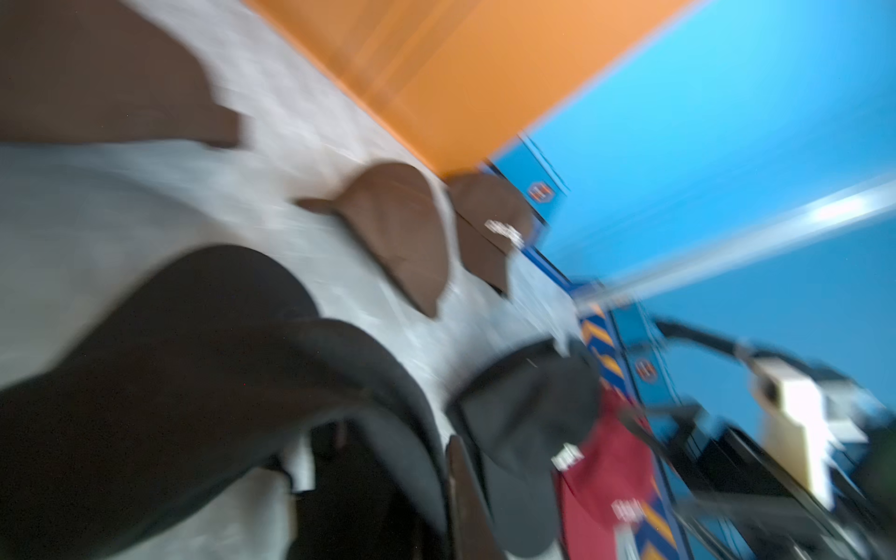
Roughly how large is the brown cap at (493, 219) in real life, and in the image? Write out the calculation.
True size: about 20.2 cm
Edge pixels: (484, 174), (507, 289)
Size in pixels = sqrt((507 - 484)^2 + (289 - 174)^2) = 117 px
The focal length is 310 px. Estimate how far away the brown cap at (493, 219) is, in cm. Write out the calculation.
Distance = focal length * true size / size in pixels = 310 * 20.2 / 117 = 53.5 cm
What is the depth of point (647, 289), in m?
0.861
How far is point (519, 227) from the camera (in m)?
0.560
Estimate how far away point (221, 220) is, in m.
0.258
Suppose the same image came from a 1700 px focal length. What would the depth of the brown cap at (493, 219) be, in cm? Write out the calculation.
Distance = focal length * true size / size in pixels = 1700 * 20.2 / 117 = 293.5 cm
